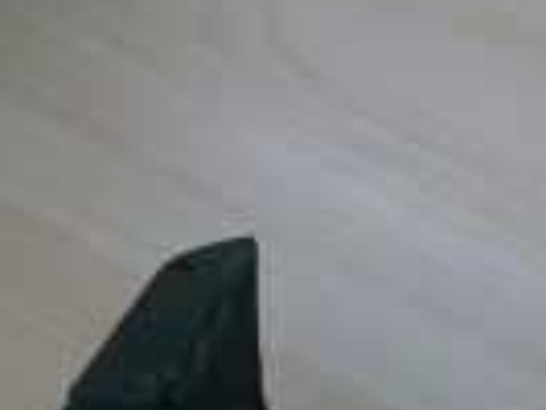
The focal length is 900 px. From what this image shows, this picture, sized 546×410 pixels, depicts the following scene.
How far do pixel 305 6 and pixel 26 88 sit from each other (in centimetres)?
6.0

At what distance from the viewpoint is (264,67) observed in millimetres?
185

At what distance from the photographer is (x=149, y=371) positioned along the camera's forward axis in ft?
0.24

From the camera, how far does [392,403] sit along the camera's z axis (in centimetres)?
14.1

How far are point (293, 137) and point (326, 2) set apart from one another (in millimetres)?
36

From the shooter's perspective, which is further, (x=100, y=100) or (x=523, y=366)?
(x=100, y=100)

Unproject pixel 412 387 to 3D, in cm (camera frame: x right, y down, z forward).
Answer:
(2.3, 3.0, 14.2)

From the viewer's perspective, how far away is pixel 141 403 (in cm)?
7.1

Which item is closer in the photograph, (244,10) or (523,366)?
(523,366)

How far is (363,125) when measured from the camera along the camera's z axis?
17.3 centimetres

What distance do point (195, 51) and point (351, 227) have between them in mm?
56

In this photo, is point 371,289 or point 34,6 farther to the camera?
point 34,6

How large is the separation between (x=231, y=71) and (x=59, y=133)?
3.6cm

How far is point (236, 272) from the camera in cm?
9.3

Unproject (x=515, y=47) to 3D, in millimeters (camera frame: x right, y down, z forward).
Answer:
(49, -32, 178)

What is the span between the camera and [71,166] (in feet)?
0.59

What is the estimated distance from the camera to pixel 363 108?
17.5 cm

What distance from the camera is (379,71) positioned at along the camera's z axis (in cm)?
18.0

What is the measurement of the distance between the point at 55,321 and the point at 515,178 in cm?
8.5

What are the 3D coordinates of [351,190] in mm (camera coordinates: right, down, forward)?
(15, -3, 165)

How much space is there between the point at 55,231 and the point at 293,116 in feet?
0.16
